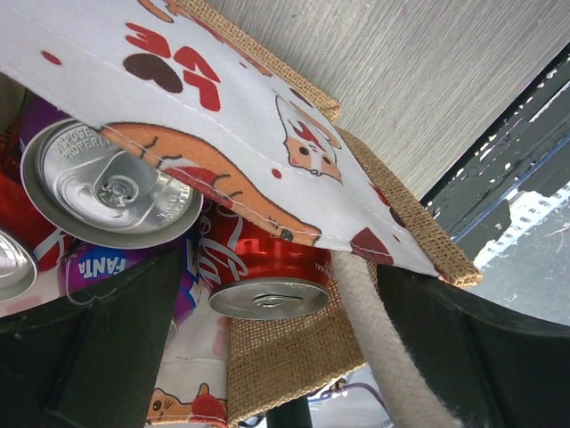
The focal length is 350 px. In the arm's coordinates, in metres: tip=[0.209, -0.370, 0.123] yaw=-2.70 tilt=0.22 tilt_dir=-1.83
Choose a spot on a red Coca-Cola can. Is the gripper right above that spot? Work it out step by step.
Red Coca-Cola can: at (260, 275)
Going straight down, the gripper lands at: (257, 130)
Error right in the picture ≈ -0.010 m
Error up in the picture ≈ 0.008 m, ignoring height (the point only appears below the landing spot because of the viewpoint)
Picture right, in the arm's axes = (cos(yaw), sin(yaw)) = (cos(-2.70), sin(-2.70)) = (-0.904, -0.427)
Picture up, in the arm's axes = (-sin(yaw), cos(yaw)) = (0.427, -0.904)
Move = error right × picture right + error up × picture up = -0.010 × (-0.904, -0.427) + 0.008 × (0.427, -0.904) = (0.012, -0.003) m
Target = tip + move = (0.209, -0.370) + (0.012, -0.003) = (0.221, -0.373) m
Length of the move = √(0.012² + (-0.003)²) = 0.012 m
Lined up (within 0.02 m)? 0.012 < 0.02, so yes
